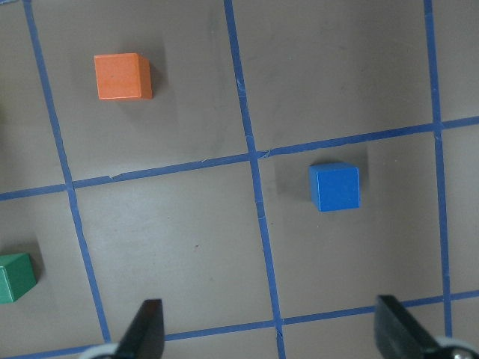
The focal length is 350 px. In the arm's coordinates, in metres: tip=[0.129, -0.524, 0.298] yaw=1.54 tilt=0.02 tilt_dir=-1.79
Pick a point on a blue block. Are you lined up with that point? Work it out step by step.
Blue block: pixel (333, 181)
Spot straight below the gripper: (254, 198)
Gap right in the picture ≈ 0.091 m
Gap up in the picture ≈ 0.027 m
Picture right, in the arm's axes = (cos(yaw), sin(yaw)) = (cos(1.54), sin(1.54)) = (0.031, 1.000)
Picture up, in the arm's axes = (-sin(yaw), cos(yaw)) = (-1.000, 0.031)
Move = gap right · picture right + gap up · picture up = 0.091 · (0.031, 1.000) + 0.027 · (-1.000, 0.031) = (-0.024, 0.092) m
Target = tip + move = (0.129, -0.524) + (-0.024, 0.092) = (0.105, -0.432) m
Length of the move = √((-0.024)² + 0.092²) = 0.095 m
Lined up (within 0.02 m)? 0.095 ≥ 0.02, so no
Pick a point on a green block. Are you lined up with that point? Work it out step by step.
Green block: pixel (17, 278)
Spot straight below the gripper: (254, 198)
Gap right in the picture ≈ -0.309 m
Gap up in the picture ≈ -0.096 m
Picture right, in the arm's axes = (cos(yaw), sin(yaw)) = (cos(1.54), sin(1.54)) = (0.031, 1.000)
Picture up, in the arm's axes = (-sin(yaw), cos(yaw)) = (-1.000, 0.031)
Move = gap right · picture right + gap up · picture up = -0.309 · (0.031, 1.000) + (-0.096) · (-1.000, 0.031) = (0.086, -0.312) m
Target = tip + move = (0.129, -0.524) + (0.086, -0.312) = (0.215, -0.836) m
Length of the move = √(0.086² + (-0.312)²) = 0.324 m
Lined up (within 0.02 m)? 0.324 ≥ 0.02, so no
